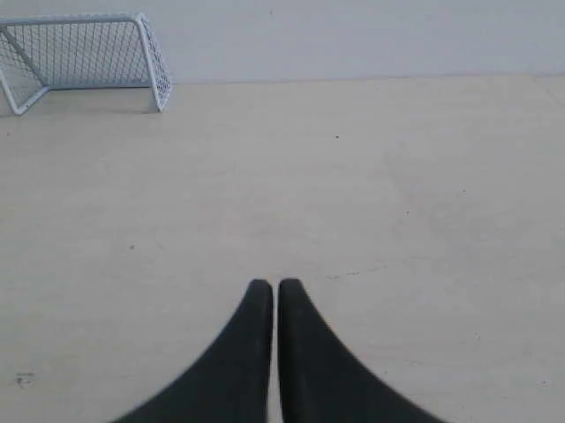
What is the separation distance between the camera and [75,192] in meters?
0.453

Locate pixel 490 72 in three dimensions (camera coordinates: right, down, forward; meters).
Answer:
(0.309, -0.178, 0.649)

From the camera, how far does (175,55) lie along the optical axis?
0.636 meters

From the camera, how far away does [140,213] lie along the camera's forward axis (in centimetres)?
42.2

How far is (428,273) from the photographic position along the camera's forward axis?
1.145 ft

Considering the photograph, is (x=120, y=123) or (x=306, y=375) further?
(x=120, y=123)

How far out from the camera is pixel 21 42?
0.594 m

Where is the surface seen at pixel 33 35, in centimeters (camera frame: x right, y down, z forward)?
(-33.5, -21.3, 59.4)

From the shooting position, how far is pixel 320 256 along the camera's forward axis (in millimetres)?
367

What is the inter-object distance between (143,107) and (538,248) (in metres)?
0.502

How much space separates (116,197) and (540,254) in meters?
0.392

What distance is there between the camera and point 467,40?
2.030 feet

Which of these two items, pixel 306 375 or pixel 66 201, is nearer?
pixel 306 375

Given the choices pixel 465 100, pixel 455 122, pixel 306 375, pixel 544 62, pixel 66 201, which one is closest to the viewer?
pixel 306 375

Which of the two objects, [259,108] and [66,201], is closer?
[66,201]

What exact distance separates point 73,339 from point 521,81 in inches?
25.51

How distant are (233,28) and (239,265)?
0.383 m

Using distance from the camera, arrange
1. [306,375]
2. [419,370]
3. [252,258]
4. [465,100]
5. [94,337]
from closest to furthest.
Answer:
[306,375] → [419,370] → [94,337] → [252,258] → [465,100]

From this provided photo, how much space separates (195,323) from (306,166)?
0.221 meters

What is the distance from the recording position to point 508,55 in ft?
2.072

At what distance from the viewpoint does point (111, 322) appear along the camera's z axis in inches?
12.72

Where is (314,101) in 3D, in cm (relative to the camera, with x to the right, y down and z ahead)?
(4.7, -12.7, 60.7)

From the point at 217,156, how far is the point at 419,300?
27.5 centimetres
